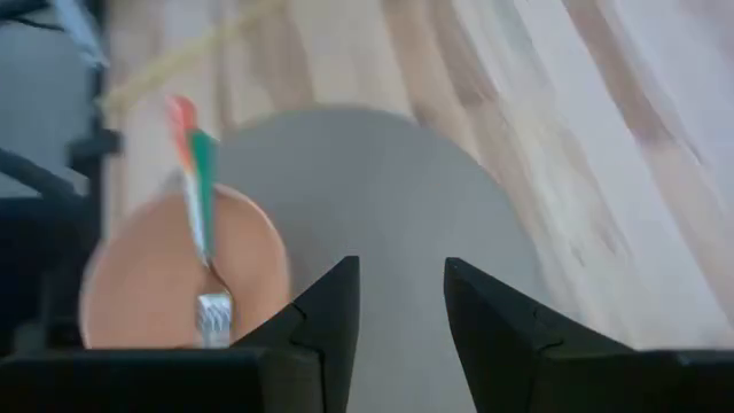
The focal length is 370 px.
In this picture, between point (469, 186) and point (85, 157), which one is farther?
point (85, 157)

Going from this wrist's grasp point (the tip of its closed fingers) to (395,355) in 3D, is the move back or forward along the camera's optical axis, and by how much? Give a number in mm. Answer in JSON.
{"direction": "forward", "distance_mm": 180}

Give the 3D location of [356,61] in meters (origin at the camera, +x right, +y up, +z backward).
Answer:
(-0.013, 0.152, -0.382)

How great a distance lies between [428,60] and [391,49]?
4.0 cm

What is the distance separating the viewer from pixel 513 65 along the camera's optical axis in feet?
1.156

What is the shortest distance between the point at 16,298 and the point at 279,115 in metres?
0.303

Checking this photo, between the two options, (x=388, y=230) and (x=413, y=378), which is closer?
(x=413, y=378)

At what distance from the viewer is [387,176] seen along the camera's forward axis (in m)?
0.336

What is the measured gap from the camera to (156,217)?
0.278 m

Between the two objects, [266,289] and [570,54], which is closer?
[266,289]

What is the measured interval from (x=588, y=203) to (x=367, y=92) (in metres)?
0.223

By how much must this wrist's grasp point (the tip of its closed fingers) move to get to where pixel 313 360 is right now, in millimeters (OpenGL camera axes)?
(-19, -4, 55)

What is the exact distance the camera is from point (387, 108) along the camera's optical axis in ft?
1.177

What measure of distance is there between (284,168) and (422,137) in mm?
133

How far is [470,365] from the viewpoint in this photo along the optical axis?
86 millimetres

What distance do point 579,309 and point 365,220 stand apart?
0.597ft

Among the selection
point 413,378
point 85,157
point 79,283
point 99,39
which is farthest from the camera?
point 99,39

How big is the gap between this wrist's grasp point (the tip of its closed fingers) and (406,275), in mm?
202

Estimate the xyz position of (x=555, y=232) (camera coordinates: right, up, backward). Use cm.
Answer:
(15.2, -1.9, -30.0)

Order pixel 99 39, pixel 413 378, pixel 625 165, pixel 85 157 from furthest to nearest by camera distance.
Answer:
pixel 99 39
pixel 85 157
pixel 625 165
pixel 413 378

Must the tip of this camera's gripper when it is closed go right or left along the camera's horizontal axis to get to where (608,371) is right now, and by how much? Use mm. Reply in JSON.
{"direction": "right", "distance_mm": 18}

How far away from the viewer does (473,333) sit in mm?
83

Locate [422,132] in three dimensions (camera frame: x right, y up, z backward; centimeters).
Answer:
(5.0, 7.1, -34.4)

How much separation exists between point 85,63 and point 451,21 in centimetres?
43.0

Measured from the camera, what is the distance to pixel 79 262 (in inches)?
13.97

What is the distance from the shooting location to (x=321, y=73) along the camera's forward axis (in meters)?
0.384

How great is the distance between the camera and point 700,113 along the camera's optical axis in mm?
312
